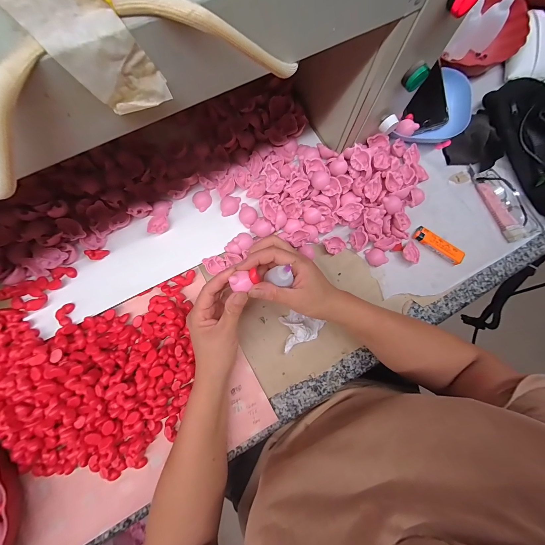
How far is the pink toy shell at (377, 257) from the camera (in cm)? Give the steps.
Edges: (367, 261), (384, 252)
Real size: about 3.1 cm
Apparent size = sqrt((384 - 367)^2 + (261 - 252)^2) = 19 px
Focal length: about 250 px
Distance from the camera = focal length * real size / apparent size = 250 * 3.1 / 19 = 40.8 cm
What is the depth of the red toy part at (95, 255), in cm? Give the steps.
Edges: (84, 253), (110, 252)
Real size: about 3.7 cm
Apparent size = sqrt((110 - 84)^2 + (253 - 252)^2) = 26 px
Distance from the camera = focal length * real size / apparent size = 250 * 3.7 / 26 = 35.6 cm
